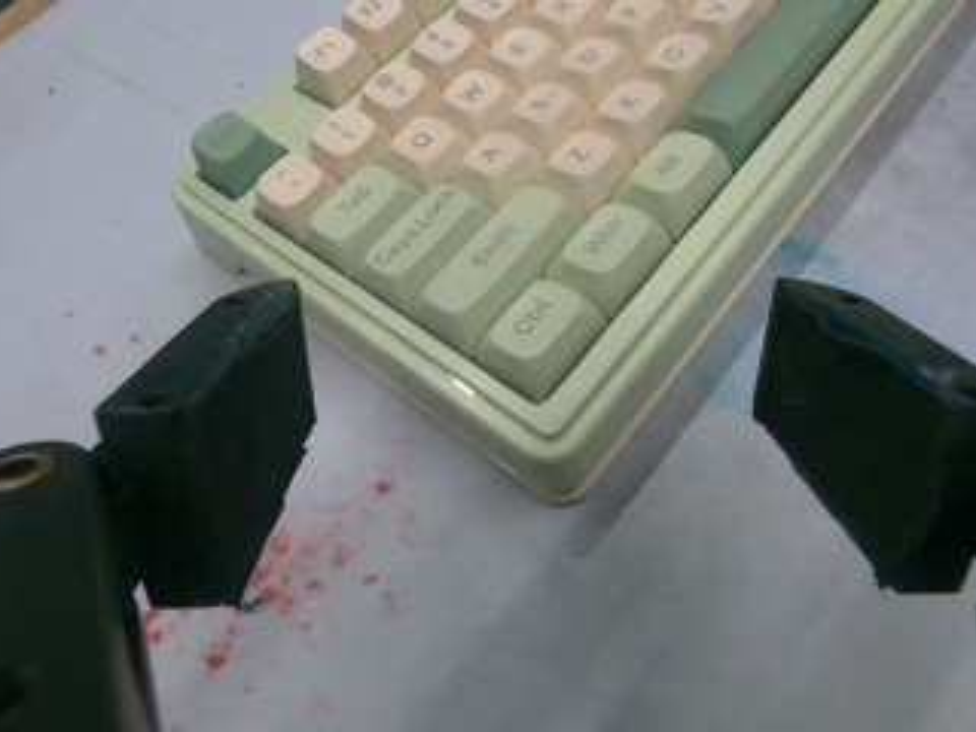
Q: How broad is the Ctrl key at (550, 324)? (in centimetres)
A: 2.2 centimetres
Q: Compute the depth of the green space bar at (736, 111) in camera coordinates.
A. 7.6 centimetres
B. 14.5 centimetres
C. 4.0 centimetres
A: B
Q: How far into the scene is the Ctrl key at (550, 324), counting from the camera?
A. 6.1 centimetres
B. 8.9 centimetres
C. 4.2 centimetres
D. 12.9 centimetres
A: D
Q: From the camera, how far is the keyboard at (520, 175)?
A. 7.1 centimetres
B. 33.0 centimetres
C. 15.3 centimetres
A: C
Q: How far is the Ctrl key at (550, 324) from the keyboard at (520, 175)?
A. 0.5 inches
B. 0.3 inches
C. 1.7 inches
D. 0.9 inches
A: C
